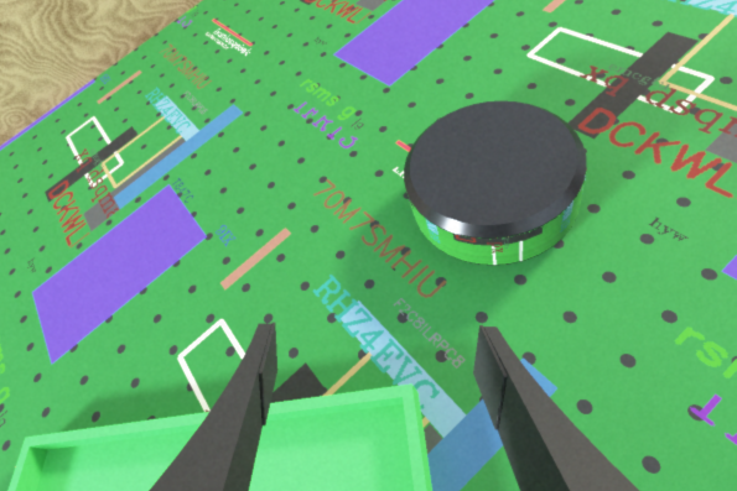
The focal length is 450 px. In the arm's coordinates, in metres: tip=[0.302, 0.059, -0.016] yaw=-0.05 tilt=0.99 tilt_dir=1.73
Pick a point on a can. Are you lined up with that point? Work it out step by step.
Can: at (496, 182)
Spot straight below the gripper: (420, 403)
Offset right in the image ≈ 0.049 m
Offset up in the image ≈ 0.088 m
Image right, in the arm's axes = (cos(yaw), sin(yaw)) = (cos(-0.05), sin(-0.05)) = (0.999, -0.050)
Image up, in the arm's axes = (-sin(yaw), cos(yaw)) = (0.050, 0.999)
Move = offset right × image right + offset up × image up = 0.049 × (0.999, -0.050) + 0.088 × (0.050, 0.999) = (0.053, 0.085) m
New position = tip + move = (0.302, 0.059) + (0.053, 0.085) = (0.355, 0.144) m
Length of the move = √(0.053² + 0.085²) = 0.100 m
Lined up (within 0.02 m)? 0.100 ≥ 0.02, so no
